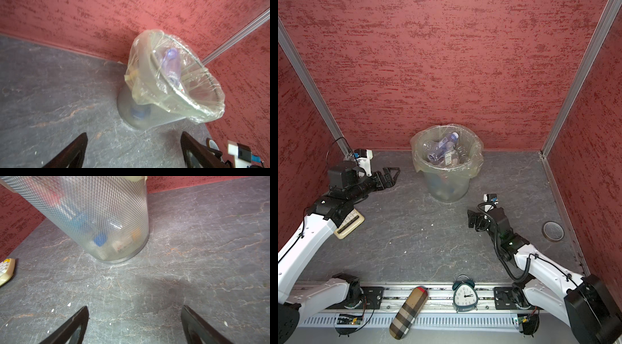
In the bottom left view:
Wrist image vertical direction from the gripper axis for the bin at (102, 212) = up
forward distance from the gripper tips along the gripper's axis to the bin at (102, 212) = 11.2 cm
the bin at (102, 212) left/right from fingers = 4.9 cm left
